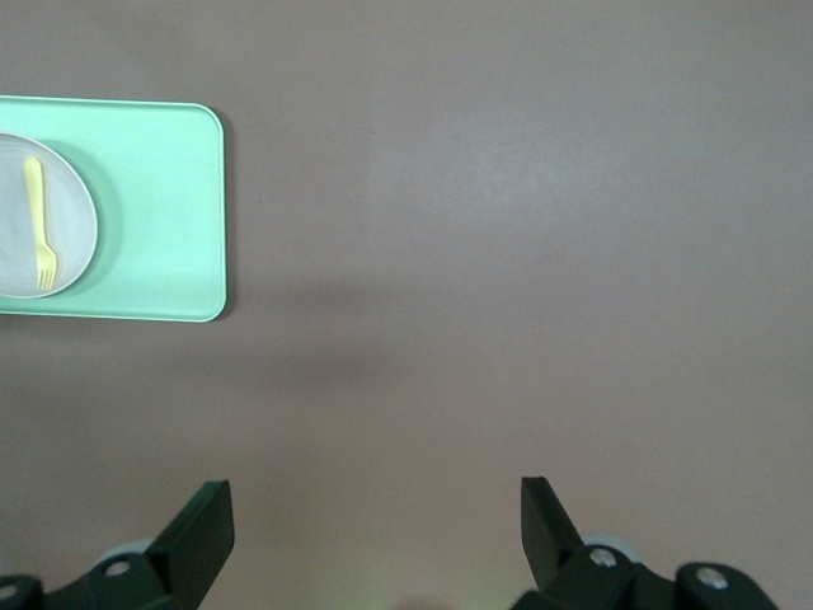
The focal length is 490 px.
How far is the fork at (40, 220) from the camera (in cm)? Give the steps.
Actual size ≈ 16.3 cm
Opposite edges: (33, 156), (49, 289)
Size in the image = √((49 − 33)² + (289 − 156)²) = 134 px
Distance = focal length × actual size ÷ size in the image = 490 × 16.3 ÷ 134 = 59.6 cm
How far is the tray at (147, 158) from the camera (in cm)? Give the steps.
Actual size ≈ 26.7 cm
Opposite edges: (113, 101), (113, 317)
Size in the image = 317 − 101 = 216 px
Distance = focal length × actual size ÷ size in the image = 490 × 26.7 ÷ 216 = 60.6 cm
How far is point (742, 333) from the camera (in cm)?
61.8
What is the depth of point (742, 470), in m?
0.648
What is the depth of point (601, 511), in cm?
66.3
